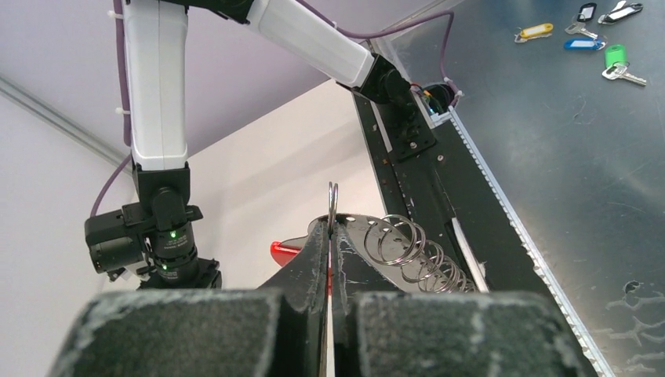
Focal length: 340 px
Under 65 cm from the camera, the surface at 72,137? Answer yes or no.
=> No
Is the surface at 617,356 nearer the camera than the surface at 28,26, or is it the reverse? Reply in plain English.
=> The surface at 617,356 is closer.
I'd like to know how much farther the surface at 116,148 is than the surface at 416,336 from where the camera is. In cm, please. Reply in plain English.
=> My estimate is 92.1 cm.
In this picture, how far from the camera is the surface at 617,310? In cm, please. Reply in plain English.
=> Close to 32.7 cm.
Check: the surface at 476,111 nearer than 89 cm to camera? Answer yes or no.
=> Yes
